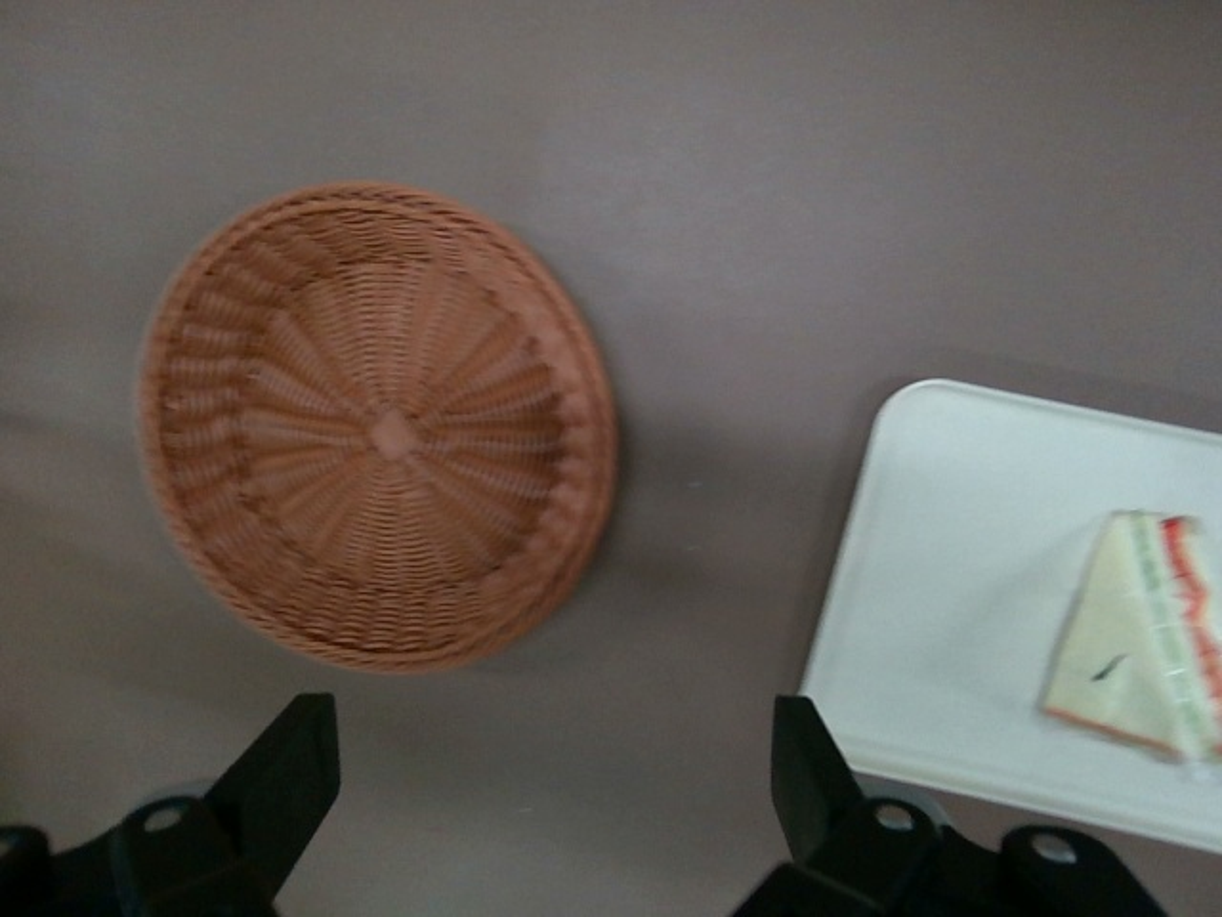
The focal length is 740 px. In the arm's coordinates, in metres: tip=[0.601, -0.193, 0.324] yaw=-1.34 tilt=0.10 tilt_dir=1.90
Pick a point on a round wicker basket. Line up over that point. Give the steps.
Round wicker basket: pixel (379, 411)
Spot straight below the gripper: (646, 462)
Error right in the image ≈ -0.171 m
Error up in the image ≈ 0.034 m
Image right, in the arm's axes = (cos(yaw), sin(yaw)) = (cos(-1.34), sin(-1.34)) = (0.229, -0.973)
Image up, in the arm's axes = (-sin(yaw), cos(yaw)) = (0.973, 0.229)
Move = error right × image right + error up × image up = -0.171 × (0.229, -0.973) + 0.034 × (0.973, 0.229) = (-0.006, 0.174) m
Target = tip + move = (0.601, -0.193) + (-0.006, 0.174) = (0.595, -0.019) m
Length of the move = √((-0.006)² + 0.174²) = 0.174 m
Already lined up (within 0.02 m)? 0.174 ≥ 0.02, so no
